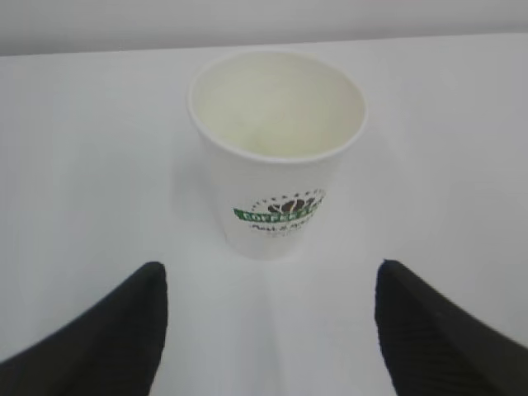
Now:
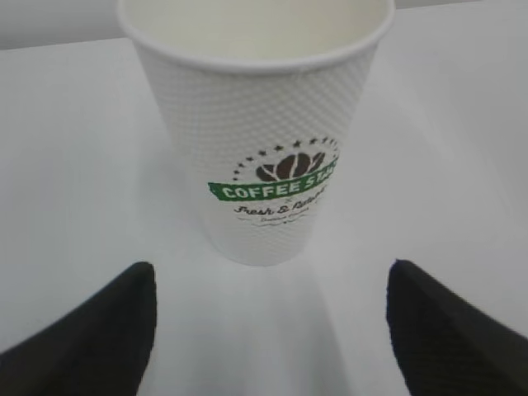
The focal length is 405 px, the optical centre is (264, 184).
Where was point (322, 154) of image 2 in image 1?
[313, 198]
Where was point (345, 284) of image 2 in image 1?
[323, 278]
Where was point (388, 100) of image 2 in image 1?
[376, 125]
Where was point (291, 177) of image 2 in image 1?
[291, 212]
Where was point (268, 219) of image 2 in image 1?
[272, 233]
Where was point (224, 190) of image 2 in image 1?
[244, 214]
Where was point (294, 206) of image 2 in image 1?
[291, 226]
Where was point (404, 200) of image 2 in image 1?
[376, 215]
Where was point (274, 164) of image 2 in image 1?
[280, 205]
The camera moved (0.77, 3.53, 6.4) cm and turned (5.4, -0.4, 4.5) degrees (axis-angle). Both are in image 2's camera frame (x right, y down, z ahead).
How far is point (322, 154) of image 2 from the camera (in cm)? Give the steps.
Match in image 1: (313, 198)
Lens distortion: small
Corrected for the turn = (313, 198) rotated by (-5.4, 0.4, -4.5) degrees = (319, 232)
Disparity in y = 232 - 154 = 78 px
Pixels from centre = 232 - 184 = 48 px
Depth = (focal length · move down - pixels from centre · move ahead) / disparity = (405 · 3.53 - 48 · 6.4) / 78 = (1429.65 - 307.2) / 78 = 1122.45 / 78 = 14.4 cm
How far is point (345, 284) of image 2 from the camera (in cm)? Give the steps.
Match in image 1: (323, 278)
Lens distortion: small
Corrected for the turn = (323, 278) rotated by (-5.4, 0.4, -4.5) degrees = (336, 314)
Disparity in y = 314 - 284 = 30 px
Pixels from centre = 314 - 184 = 130 px
Depth = (focal length · move down - pixels from centre · move ahead) / disparity = (405 · 3.53 - 130 · 6.4) / 30 = (1429.65 - 832) / 30 = 597.65 / 30 = 19.9 cm
